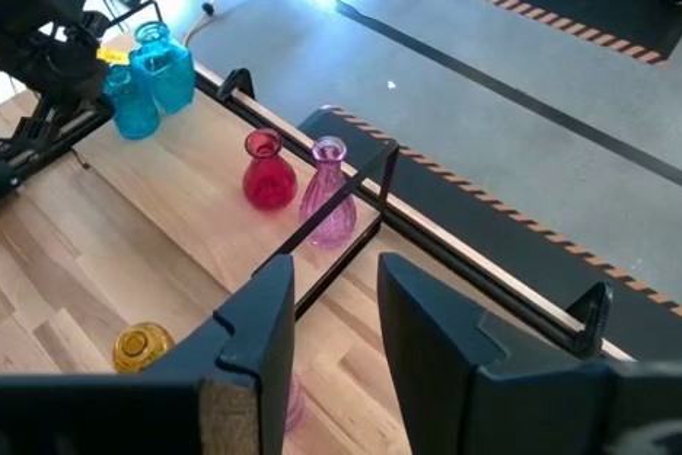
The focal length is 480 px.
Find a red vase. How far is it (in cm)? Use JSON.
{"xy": [268, 184], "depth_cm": 56.6}
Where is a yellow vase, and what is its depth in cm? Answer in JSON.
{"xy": [144, 340], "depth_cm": 46.3}
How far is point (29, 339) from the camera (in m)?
0.56
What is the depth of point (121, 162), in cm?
66.1
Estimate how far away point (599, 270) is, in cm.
147.3
